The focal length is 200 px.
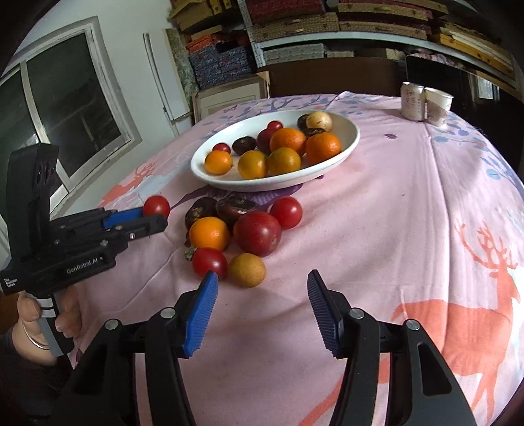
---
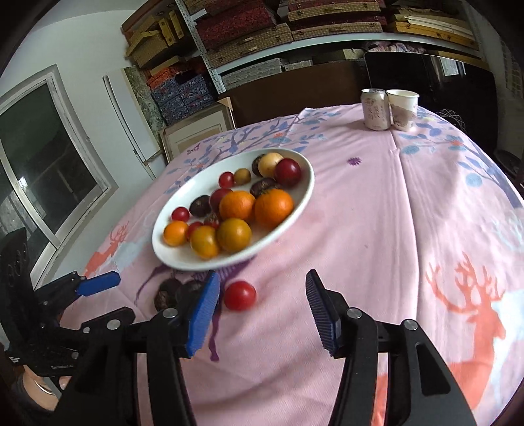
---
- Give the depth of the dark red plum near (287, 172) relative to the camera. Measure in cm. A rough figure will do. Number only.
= 26
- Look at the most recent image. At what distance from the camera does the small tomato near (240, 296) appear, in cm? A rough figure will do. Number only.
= 17
